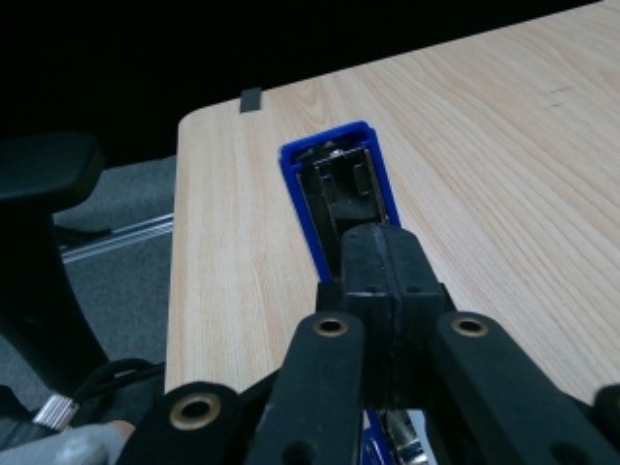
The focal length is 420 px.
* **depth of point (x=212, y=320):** 23.0 centimetres.
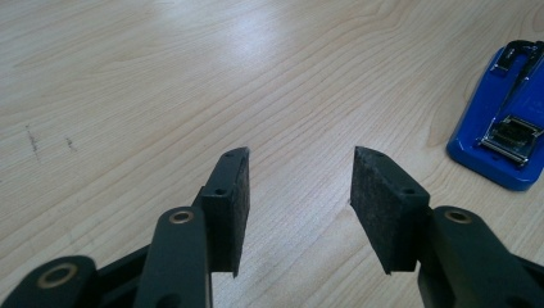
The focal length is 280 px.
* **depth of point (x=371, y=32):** 25.8 centimetres.
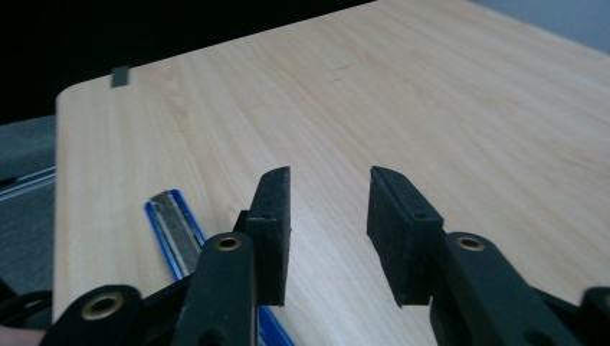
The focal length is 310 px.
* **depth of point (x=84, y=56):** 105.8 centimetres.
